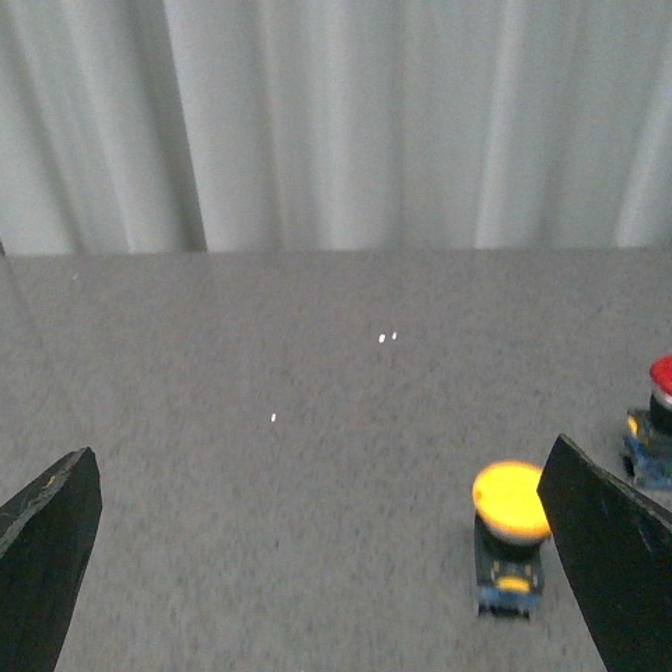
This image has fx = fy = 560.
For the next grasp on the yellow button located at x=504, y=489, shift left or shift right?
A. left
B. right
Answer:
B.
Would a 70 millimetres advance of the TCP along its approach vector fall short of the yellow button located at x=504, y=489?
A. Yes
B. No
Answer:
A.
